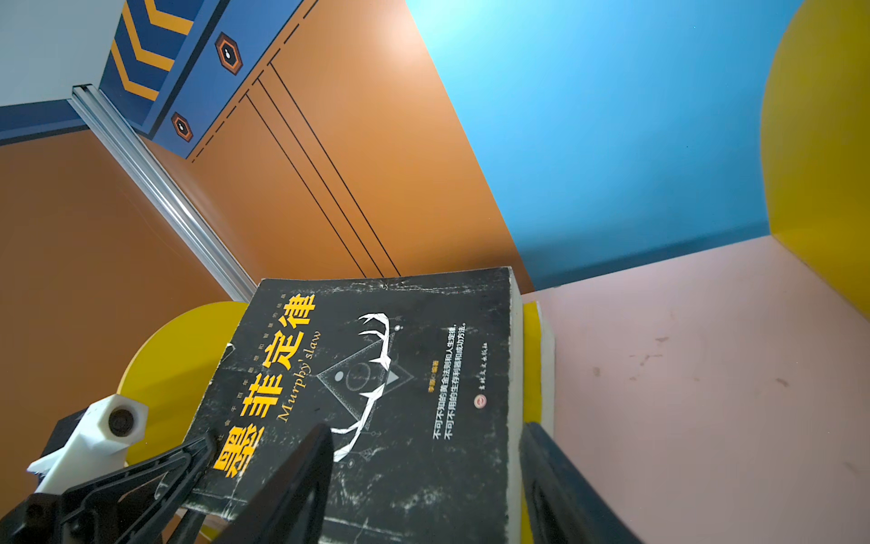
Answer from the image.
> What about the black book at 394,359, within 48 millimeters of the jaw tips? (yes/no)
No.
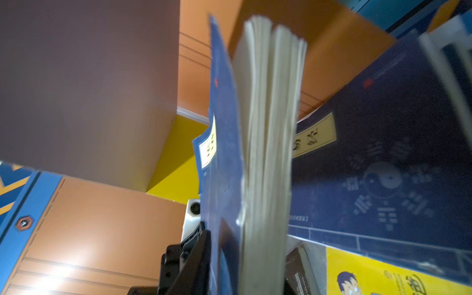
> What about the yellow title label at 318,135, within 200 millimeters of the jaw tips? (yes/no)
Yes.
